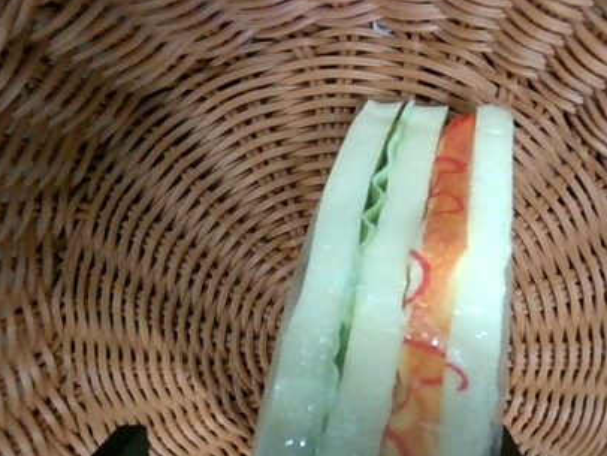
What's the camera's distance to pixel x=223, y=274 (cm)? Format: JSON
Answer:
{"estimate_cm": 21.3}
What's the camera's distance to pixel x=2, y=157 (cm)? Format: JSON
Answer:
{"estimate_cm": 18.8}
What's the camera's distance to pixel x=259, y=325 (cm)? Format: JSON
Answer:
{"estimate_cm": 21.0}
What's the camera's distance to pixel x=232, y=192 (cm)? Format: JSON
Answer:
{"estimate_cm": 20.6}
